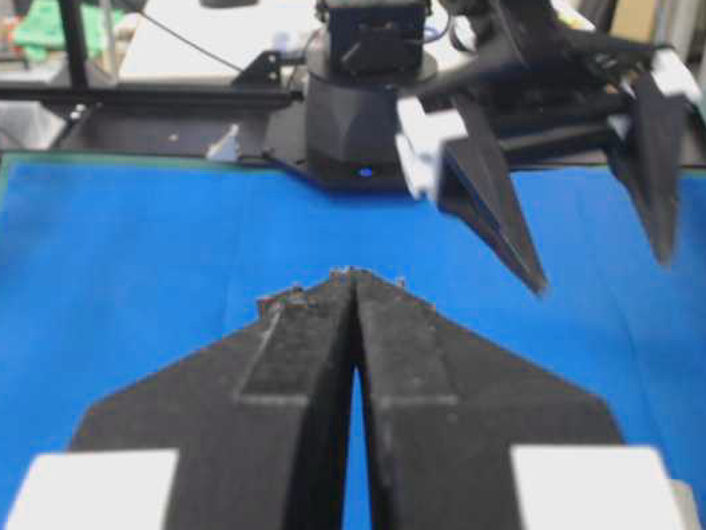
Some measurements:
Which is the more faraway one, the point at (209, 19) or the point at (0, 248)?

The point at (209, 19).

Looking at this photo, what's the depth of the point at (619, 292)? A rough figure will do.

Around 643 mm.

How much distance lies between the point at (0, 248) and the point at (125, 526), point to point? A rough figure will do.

Around 667 mm.

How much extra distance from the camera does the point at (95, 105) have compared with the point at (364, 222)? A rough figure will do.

Around 200 mm.

